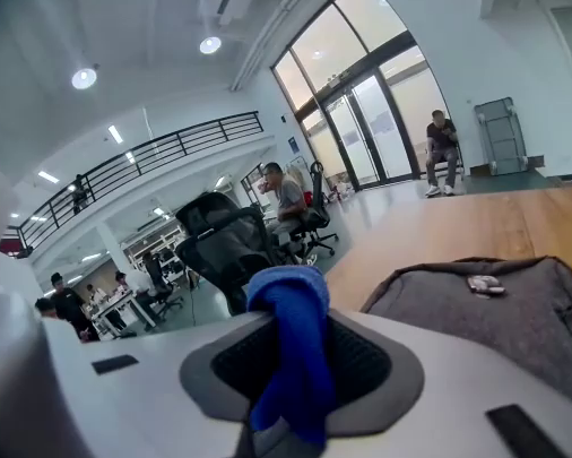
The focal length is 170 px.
- How far is the folded blue cloth at (291, 309) from where the picture was taken?
- Approximately 0.09 m.
- I want to know how far the point at (383, 162) is from the camera.
- Approximately 3.37 m.
- Let me know whether the point at (329, 183) is farther from the camera than 2.6 m. Return a boolean.
- True
- What depth would a depth sensor at the camera report for the point at (163, 157)?
- Approximately 3.89 m.
- distance the folded blue cloth at (291, 309) and the point at (383, 162)
- Approximately 4.26 m.
- Tell me if the point at (148, 271) is nearer to the camera than 1.1 m. Return a boolean.
- False
- Is the point at (415, 166) more remote from the camera than the point at (451, 146)? Return a boolean.
- True
- How far is the point at (379, 171) from me, looking through this camera?
- Approximately 3.57 m.
